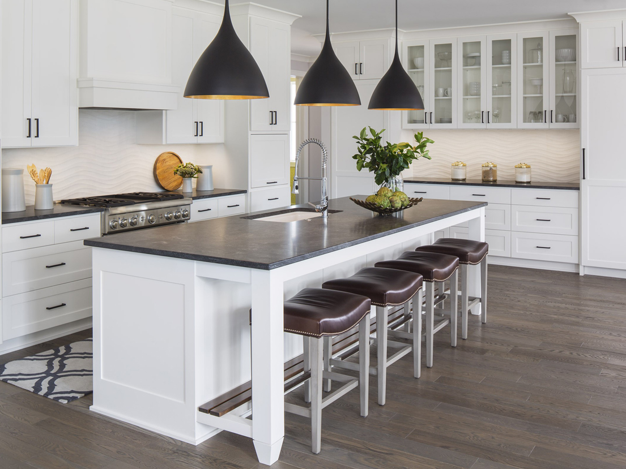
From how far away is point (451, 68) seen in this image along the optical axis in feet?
23.1

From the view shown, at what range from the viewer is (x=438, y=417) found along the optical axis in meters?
3.09

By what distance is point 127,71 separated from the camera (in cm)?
492

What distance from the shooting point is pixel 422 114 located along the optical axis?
7.30 m

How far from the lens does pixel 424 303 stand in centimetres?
410

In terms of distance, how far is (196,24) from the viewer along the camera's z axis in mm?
5653

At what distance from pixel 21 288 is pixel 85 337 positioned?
1.93ft

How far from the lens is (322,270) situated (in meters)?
3.81

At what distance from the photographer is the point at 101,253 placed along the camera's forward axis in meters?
3.05

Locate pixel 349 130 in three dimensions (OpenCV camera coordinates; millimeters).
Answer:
(444, -1256, 7399)

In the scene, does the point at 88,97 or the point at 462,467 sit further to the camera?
the point at 88,97

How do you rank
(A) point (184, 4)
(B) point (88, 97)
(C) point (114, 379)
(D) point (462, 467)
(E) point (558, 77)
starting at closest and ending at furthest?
(D) point (462, 467) → (C) point (114, 379) → (B) point (88, 97) → (A) point (184, 4) → (E) point (558, 77)

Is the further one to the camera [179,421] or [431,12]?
[431,12]

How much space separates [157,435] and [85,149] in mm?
3030

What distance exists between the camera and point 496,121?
688cm

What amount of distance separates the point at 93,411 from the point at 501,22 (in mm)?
5613

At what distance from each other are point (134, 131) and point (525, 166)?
13.7 ft

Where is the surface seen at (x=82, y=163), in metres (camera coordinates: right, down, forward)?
(-1.92, -0.59, 5.16)

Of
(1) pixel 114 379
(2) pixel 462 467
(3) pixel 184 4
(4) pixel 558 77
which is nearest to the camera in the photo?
(2) pixel 462 467

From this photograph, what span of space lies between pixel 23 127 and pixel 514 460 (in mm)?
3705

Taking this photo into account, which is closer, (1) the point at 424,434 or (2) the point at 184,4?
(1) the point at 424,434

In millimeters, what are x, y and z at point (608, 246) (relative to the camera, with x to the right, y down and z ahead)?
(2974, 126, 6127)

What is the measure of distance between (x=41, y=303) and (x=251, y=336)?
7.38ft
